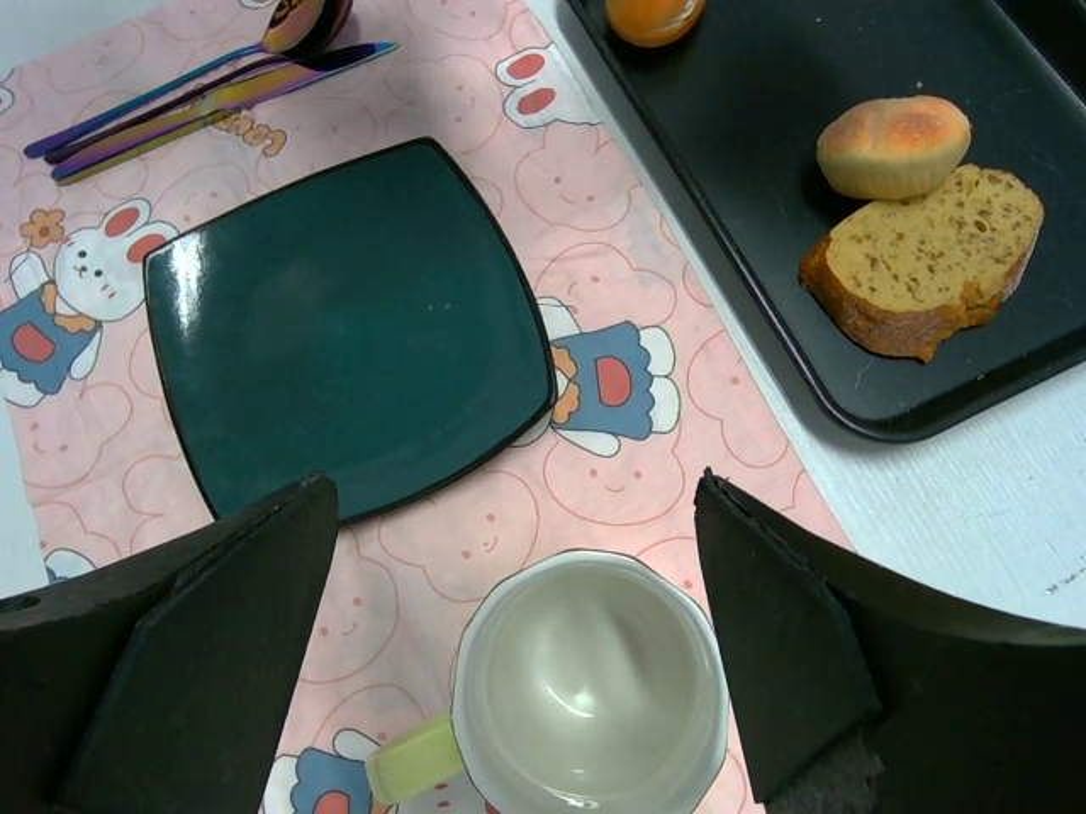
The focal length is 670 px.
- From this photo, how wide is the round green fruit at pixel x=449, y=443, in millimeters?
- I'd need a view that shows the round green fruit, and this one doesn't.
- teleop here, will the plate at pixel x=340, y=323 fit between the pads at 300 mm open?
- yes
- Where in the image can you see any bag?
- I'd need a view that shows the bag, and this one doesn't.
